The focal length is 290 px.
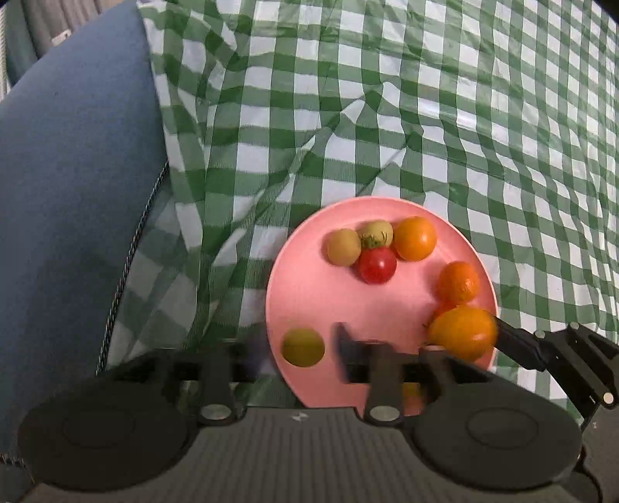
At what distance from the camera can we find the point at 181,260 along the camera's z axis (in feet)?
0.67

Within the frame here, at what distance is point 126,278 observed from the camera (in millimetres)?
193

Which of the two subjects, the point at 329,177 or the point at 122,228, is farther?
the point at 329,177

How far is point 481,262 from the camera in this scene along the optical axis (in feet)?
0.74

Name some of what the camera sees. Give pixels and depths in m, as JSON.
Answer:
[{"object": "shared pink plate", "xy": [305, 286], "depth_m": 0.228}]

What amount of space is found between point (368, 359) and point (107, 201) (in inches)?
7.72

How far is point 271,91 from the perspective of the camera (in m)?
0.30

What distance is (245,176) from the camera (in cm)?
26.4

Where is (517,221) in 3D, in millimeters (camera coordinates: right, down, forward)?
(258, -45, 271)

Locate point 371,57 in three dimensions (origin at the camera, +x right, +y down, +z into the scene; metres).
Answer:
(0.094, -0.274, 0.312)

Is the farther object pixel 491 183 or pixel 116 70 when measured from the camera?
pixel 491 183

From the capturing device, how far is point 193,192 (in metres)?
0.20

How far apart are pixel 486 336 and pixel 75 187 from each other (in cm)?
28.4

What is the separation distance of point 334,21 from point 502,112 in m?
0.28

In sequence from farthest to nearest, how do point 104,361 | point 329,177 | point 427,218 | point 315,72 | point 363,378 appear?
point 315,72 → point 329,177 → point 427,218 → point 104,361 → point 363,378

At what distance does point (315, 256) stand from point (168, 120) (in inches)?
6.37

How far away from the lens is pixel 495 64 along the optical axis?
28.0cm

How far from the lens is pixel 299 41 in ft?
0.97
